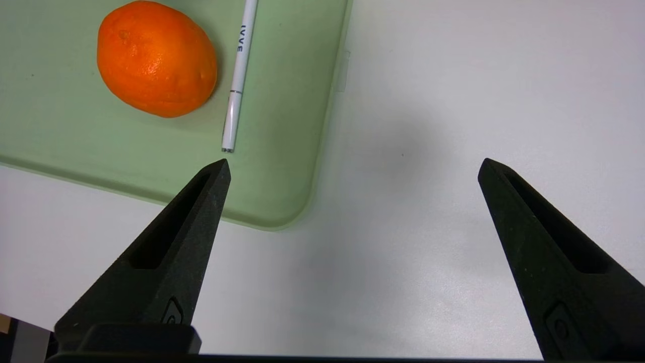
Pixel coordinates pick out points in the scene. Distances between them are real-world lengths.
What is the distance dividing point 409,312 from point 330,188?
0.344 ft

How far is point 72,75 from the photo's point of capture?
0.962 feet

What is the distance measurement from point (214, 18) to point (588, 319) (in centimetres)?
29.3

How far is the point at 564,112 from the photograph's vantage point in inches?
8.37

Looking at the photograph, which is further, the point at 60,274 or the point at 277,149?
the point at 60,274

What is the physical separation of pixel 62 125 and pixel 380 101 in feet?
0.937

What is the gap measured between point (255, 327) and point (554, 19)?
30.6 cm

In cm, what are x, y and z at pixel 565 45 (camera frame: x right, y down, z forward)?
(15.8, -9.1, 21.3)

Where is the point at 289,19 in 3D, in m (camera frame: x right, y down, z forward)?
(-0.028, -0.126, 0.251)

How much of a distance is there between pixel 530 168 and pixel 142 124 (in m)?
0.301

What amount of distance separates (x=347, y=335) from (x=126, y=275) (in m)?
0.202

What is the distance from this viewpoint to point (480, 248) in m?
0.222

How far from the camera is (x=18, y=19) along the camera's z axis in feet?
1.006

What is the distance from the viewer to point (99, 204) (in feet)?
0.946

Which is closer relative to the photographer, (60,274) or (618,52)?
(618,52)

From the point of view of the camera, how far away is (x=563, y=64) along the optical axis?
21.3 cm

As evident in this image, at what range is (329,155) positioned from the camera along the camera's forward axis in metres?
0.245

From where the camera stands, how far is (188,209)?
3.67 inches

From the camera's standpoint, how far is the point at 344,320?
0.241 metres

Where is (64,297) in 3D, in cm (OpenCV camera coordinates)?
(-23.8, 10.4, 29.6)

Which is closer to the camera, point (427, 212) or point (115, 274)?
point (115, 274)

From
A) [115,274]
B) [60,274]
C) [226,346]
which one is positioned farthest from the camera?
[60,274]

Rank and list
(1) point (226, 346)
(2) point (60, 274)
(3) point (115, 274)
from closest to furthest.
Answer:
(3) point (115, 274), (1) point (226, 346), (2) point (60, 274)
